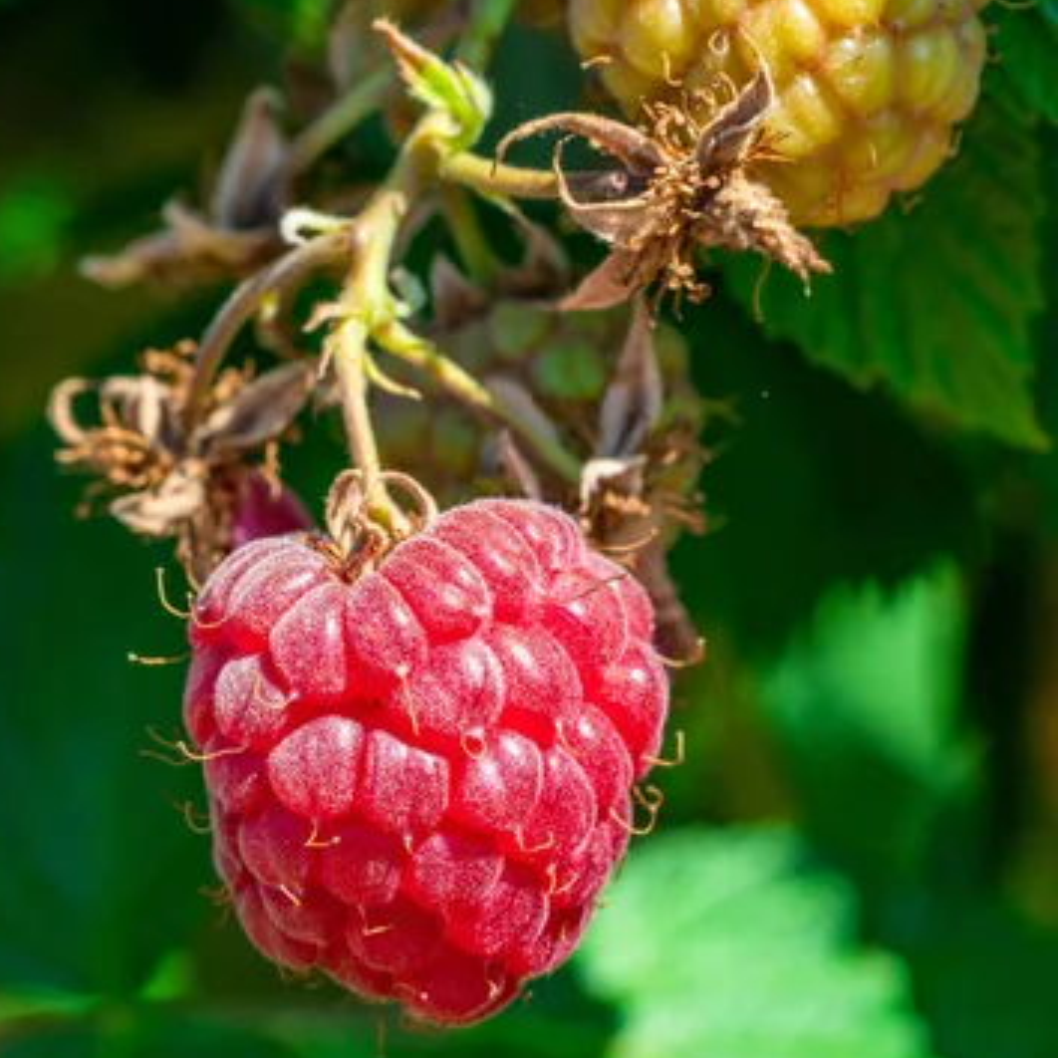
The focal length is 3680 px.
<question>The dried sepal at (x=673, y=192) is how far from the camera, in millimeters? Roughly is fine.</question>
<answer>Roughly 145 mm.</answer>
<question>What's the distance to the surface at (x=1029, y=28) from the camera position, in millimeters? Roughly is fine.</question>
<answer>158 mm, roughly.</answer>
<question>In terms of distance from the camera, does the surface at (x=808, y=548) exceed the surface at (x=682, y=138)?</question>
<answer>yes</answer>
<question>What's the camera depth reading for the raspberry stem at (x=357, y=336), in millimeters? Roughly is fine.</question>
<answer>150 mm, roughly.</answer>
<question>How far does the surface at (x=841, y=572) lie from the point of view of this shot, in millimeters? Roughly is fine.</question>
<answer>I'd estimate 204 mm.</answer>
